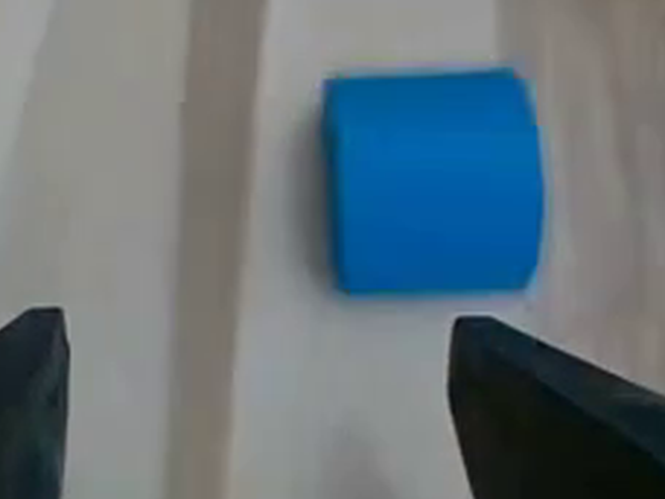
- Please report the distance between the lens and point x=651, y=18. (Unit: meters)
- 0.185 meters
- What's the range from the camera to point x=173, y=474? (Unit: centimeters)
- 13.9 centimeters
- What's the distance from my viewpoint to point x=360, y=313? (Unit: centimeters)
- 15.3 centimeters
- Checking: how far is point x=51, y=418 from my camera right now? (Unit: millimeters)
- 93 millimeters
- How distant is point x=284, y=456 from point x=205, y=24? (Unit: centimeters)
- 8.5 centimeters
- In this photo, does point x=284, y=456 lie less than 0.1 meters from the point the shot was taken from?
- No
